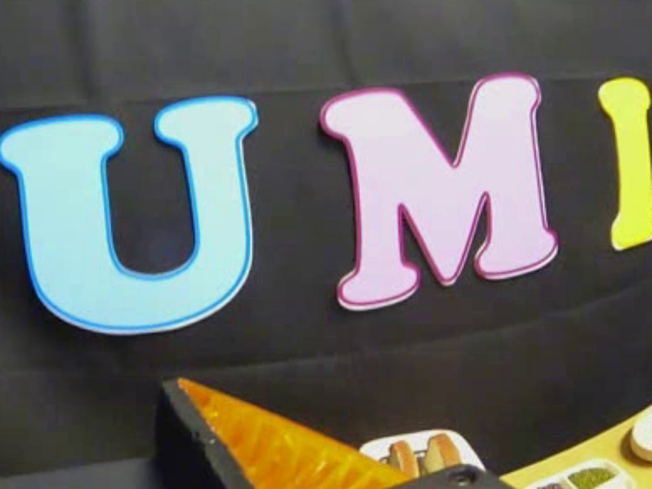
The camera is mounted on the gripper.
(1) how about the surface at (330, 17), is it farther than 270 mm from the camera
Write 1 for yes and 0 for no.
Solution: 1
(2) From the camera, how far is the surface at (278, 84)? (in millimeters) A rough figure will do. Just the number.
Solution: 657
(3) distance camera the surface at (73, 14)
(in millimeters) A rough figure will do. Just the number.
Solution: 571
